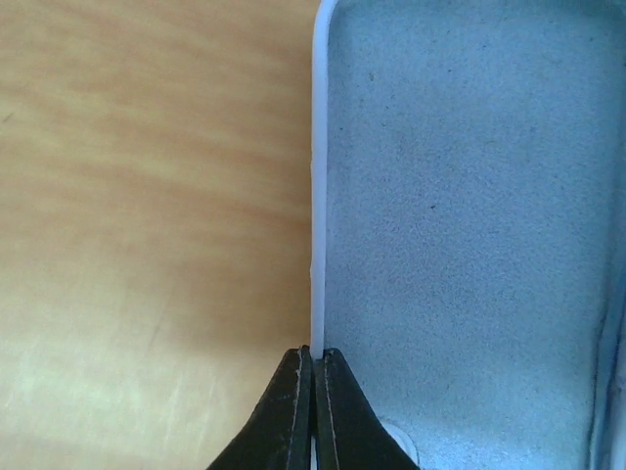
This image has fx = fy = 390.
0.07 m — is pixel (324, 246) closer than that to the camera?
No
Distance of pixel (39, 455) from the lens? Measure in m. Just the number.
0.105
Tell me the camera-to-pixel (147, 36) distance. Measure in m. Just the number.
0.090
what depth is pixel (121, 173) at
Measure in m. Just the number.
0.095
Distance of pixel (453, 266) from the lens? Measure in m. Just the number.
0.096
